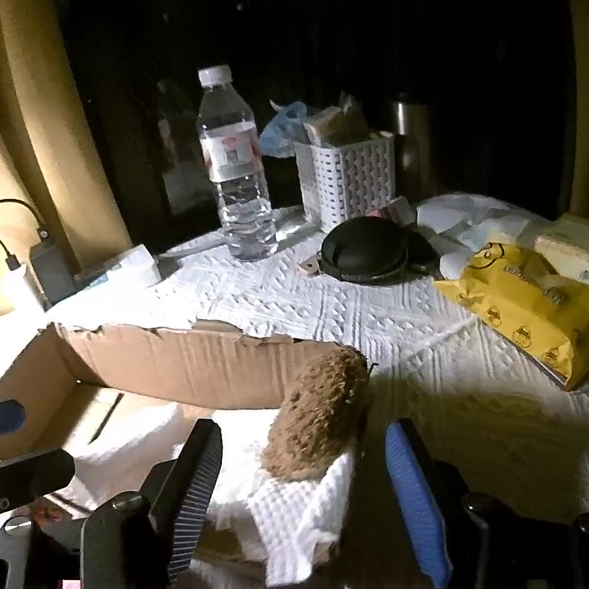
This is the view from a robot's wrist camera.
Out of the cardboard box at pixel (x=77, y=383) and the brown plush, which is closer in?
the brown plush
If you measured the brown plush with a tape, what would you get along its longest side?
roughly 7.0 cm
